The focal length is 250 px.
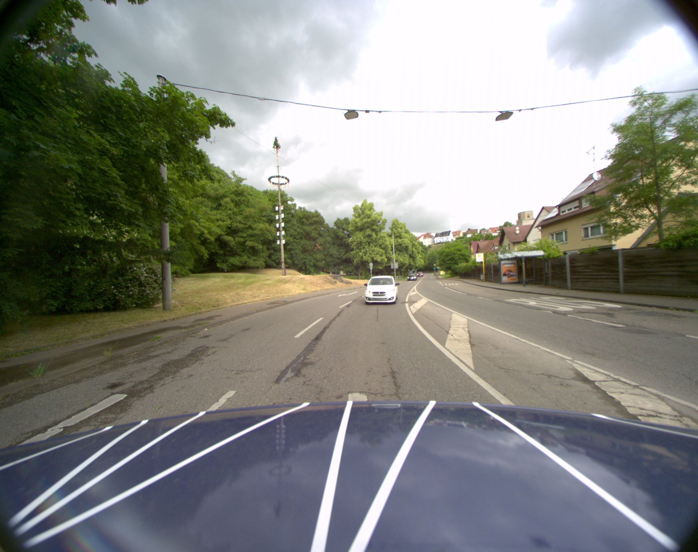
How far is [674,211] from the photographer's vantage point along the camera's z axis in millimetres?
10438

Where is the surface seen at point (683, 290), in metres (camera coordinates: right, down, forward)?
(12.40, 0.43, 9.11)

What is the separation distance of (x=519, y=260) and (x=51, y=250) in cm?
2819

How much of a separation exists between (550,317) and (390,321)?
5.76 meters

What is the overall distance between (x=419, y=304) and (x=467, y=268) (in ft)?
104

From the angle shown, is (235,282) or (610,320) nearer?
(610,320)

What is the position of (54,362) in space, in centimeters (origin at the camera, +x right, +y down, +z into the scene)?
(-617, 174, 512)

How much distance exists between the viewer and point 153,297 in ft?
35.4

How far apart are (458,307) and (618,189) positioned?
8964 mm

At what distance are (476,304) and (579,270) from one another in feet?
22.3

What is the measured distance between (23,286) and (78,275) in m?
1.52

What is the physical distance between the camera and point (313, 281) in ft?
87.9

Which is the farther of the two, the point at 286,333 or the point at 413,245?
the point at 413,245

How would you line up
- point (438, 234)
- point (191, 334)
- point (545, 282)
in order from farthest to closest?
point (438, 234), point (545, 282), point (191, 334)

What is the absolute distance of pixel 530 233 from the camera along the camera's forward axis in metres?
42.7

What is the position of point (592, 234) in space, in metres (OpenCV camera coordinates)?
(23.85, -4.40, 24.16)

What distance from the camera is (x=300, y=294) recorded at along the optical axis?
20.4m

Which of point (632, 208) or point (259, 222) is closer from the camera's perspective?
point (632, 208)

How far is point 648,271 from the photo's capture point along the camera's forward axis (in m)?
10.2

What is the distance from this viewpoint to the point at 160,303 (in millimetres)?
10637

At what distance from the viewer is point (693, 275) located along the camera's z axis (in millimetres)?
8828

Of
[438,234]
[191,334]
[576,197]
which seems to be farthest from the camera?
[438,234]

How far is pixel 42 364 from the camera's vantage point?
5.01 meters
